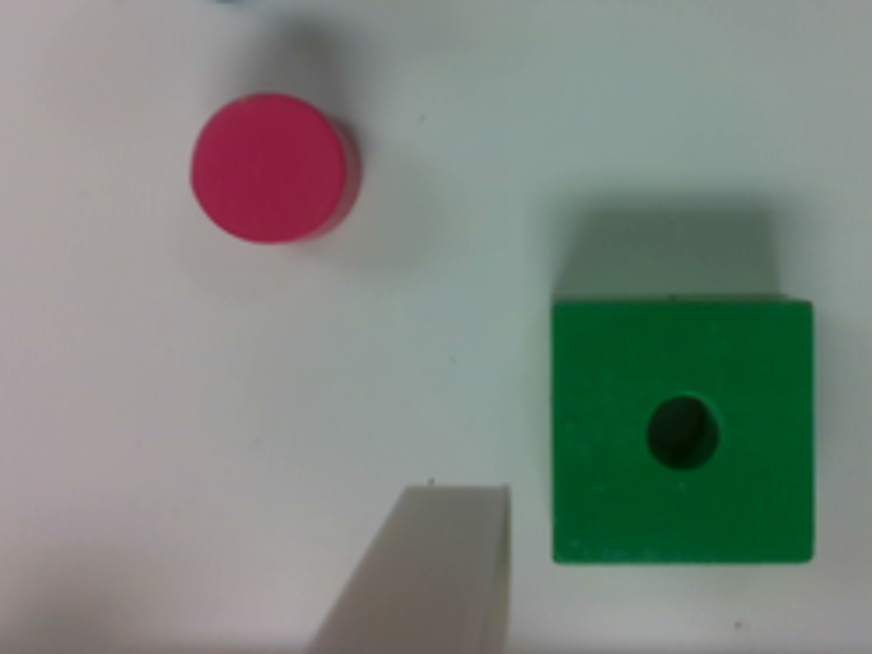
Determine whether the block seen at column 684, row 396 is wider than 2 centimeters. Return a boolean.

true

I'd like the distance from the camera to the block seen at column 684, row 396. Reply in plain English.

The depth of the block seen at column 684, row 396 is 246 millimeters.

